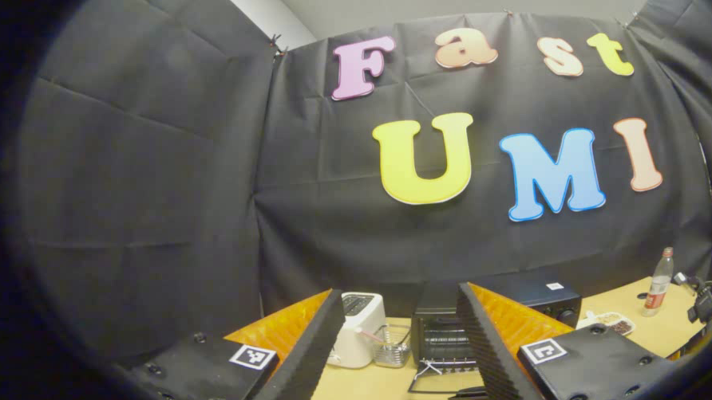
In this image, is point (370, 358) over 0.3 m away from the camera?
yes

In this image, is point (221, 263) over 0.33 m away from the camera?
yes

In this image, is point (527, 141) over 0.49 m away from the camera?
yes

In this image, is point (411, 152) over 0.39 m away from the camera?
yes

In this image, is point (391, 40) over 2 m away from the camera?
no

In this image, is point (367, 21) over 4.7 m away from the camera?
no

